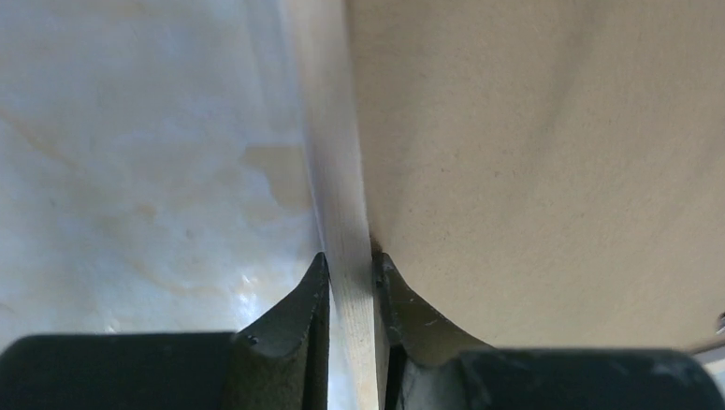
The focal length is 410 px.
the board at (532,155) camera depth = 5.9 inches.
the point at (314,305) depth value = 3.7 inches.
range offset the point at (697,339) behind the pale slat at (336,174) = 4.8 inches.
